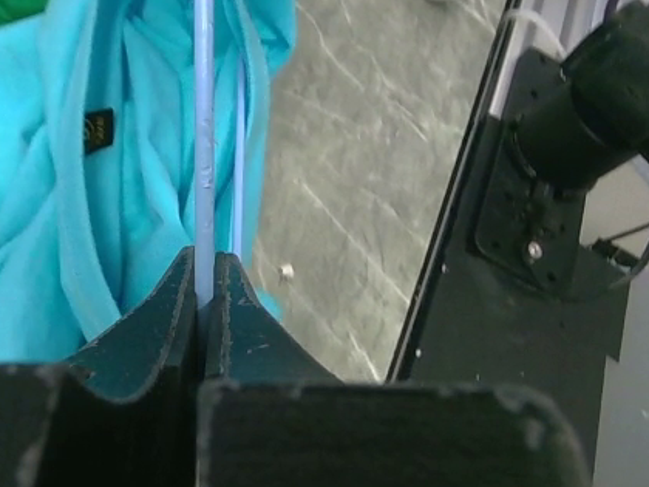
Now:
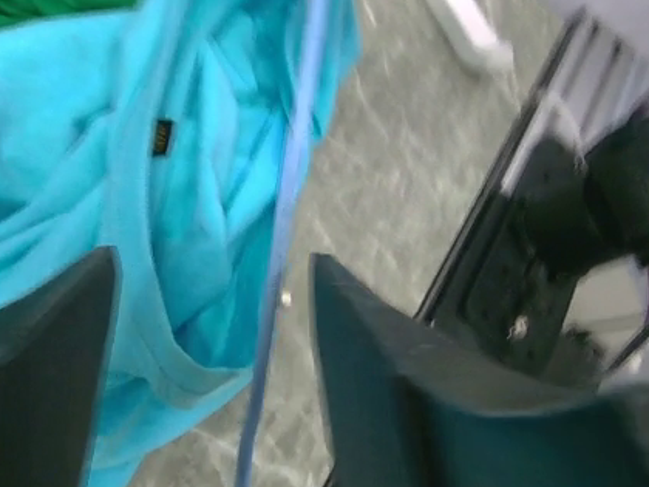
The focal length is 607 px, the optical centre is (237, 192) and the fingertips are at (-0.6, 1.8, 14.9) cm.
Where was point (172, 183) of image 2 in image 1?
[125, 173]
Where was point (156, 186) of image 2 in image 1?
[105, 181]
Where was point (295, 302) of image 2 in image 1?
[298, 272]
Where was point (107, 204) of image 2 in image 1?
[59, 212]
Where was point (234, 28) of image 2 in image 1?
out of view
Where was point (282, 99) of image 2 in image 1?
[229, 55]
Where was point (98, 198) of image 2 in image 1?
[51, 208]
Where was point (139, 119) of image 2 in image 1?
[72, 116]
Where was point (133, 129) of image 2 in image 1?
[68, 127]
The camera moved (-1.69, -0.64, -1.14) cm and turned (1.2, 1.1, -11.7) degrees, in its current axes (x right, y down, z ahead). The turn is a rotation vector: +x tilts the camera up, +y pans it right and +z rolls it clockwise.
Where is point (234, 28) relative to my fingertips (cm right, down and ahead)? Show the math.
In image 1: out of view, so can't triangulate
Estimated depth ≈ 26.3 cm
Right of the camera = (x - centre x) × depth / focal length = (234 - 237) × 26.3 / 607 = -0.1 cm
Down from the camera = (y - centre y) × depth / focal length = (28 - 192) × 26.3 / 607 = -7.1 cm
Offset = (right, down, depth) - fingertips = (-0.1, -7.1, 26.3) - (-0.6, 1.8, 14.9) = (0.5, -8.9, 11.4) cm
Would closing now pinch that exact spot? no
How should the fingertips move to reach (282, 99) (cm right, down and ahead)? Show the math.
In image 1: (229, 55)
Lens distortion: small
With the camera's turn undone = (229, 55) rotated by (-1.2, -1.1, 11.7) degrees = (244, 68)
Parallax in x = 244 - 282 = -38 px
Pixels from centre = 244 - 237 = 7 px
Depth = (focal length × move right - pixels from centre × move ahead) / parallax = (607 × (-1.69) - 7 × (-1.14)) / (-38) = (-1025.83 - (-7.98)) / (-38) = -1017.85 / (-38) = 26.8 cm
Right of the camera = (x - centre x) × depth / focal length = (282 - 237) × 26.8 / 607 = 2.0 cm
Down from the camera = (y - centre y) × depth / focal length = (99 - 192) × 26.8 / 607 = -4.1 cm
Offset = (right, down, depth) - fingertips = (2.0, -4.1, 26.8) - (-0.6, 1.8, 14.9) = (2.6, -5.9, 11.9) cm
Would closing now pinch that exact spot? no
